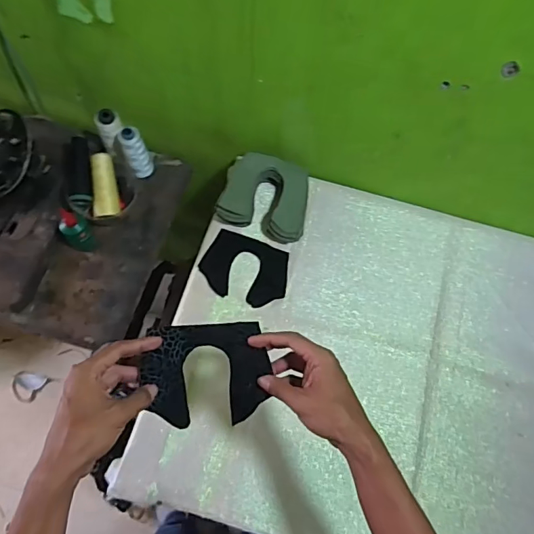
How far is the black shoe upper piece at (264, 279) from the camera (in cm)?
83.5
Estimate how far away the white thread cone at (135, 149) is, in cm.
84.3
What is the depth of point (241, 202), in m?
0.81
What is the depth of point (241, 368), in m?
0.50
